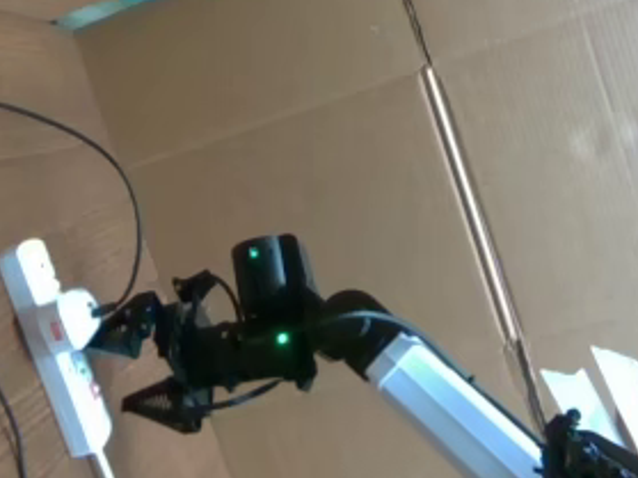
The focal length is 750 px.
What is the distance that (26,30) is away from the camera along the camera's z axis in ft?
2.741

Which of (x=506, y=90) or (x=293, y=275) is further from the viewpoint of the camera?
(x=506, y=90)

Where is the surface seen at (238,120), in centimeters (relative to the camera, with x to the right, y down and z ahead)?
(-11.3, -16.5, 102.2)

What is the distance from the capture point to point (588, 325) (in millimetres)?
1048

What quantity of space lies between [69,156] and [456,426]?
0.534 meters

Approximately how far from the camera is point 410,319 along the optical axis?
1.062 metres

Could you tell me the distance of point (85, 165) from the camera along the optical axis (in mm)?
907

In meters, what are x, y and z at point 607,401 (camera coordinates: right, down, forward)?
(0.372, 0.212, 1.067)

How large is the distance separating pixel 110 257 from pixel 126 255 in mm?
56

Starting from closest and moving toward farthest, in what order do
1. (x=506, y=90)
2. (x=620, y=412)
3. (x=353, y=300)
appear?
1. (x=353, y=300)
2. (x=506, y=90)
3. (x=620, y=412)

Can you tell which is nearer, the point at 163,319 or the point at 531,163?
the point at 163,319

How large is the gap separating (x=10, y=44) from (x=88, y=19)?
23.9cm

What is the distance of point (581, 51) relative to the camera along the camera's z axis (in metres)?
0.978

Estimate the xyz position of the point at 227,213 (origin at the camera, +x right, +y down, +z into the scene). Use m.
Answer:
(-0.131, -0.036, 1.046)

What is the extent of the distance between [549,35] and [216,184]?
472 millimetres

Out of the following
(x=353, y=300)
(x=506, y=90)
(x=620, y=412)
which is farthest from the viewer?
(x=620, y=412)

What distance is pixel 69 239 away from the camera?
0.802m

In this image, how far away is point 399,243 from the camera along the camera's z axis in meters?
1.040

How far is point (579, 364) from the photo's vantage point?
1.059m

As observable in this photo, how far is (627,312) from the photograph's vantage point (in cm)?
104.1

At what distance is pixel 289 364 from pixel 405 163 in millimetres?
435

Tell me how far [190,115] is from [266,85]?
0.373 ft

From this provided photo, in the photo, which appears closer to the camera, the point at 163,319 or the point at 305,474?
the point at 163,319
